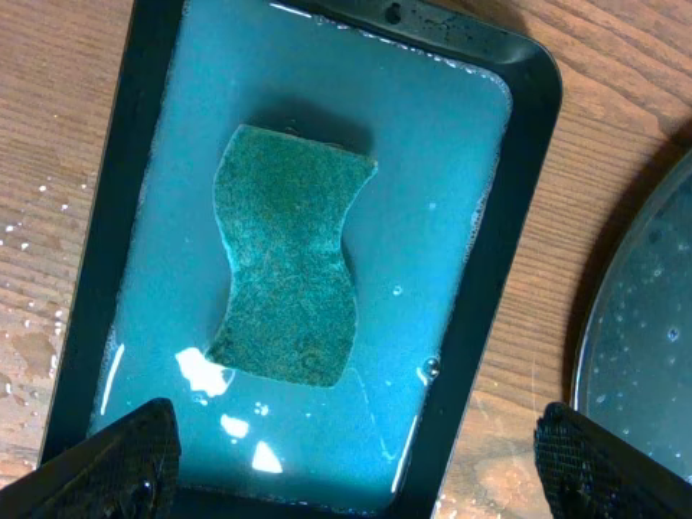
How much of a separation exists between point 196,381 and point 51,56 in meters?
0.174

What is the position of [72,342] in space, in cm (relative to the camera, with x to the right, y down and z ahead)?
(-12.2, 3.7, 21.1)

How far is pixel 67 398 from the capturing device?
0.713 feet

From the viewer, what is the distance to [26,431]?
248 mm

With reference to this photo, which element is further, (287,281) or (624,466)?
(287,281)

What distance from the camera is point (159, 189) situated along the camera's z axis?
0.769 ft

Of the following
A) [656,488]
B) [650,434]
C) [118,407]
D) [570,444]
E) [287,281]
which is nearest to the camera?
[656,488]

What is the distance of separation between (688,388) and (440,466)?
17.1 cm

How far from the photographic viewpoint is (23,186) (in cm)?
23.0

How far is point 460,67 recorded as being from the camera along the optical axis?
0.788ft

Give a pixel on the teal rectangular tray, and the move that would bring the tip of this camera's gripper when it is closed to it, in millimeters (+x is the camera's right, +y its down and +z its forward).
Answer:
(499,172), offset (80, -80, 152)

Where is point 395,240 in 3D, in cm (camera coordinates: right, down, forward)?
(2.7, -1.0, 25.0)

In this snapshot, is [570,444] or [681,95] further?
[681,95]

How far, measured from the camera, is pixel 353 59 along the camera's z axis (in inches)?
9.23

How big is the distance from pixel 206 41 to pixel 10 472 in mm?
246

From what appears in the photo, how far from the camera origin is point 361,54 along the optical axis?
0.768 ft

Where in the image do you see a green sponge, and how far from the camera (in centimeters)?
[290,253], 22.1 centimeters

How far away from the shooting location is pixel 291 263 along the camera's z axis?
22.2 centimetres

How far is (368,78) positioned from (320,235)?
8.5 cm
